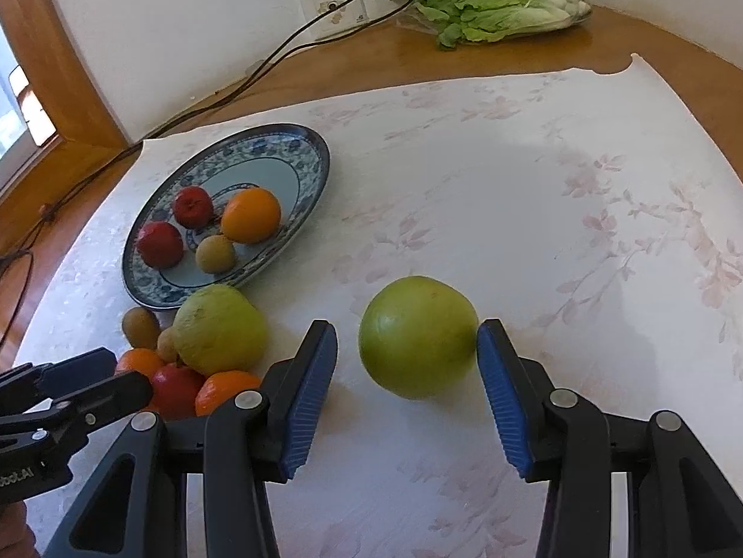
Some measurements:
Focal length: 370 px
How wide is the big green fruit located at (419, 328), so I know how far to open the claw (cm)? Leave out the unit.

4.0

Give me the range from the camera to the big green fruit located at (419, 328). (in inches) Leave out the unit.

4.5

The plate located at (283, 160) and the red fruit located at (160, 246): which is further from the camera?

plate

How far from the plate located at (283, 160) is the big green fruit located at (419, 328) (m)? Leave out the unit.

0.199

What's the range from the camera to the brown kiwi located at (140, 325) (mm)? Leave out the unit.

170

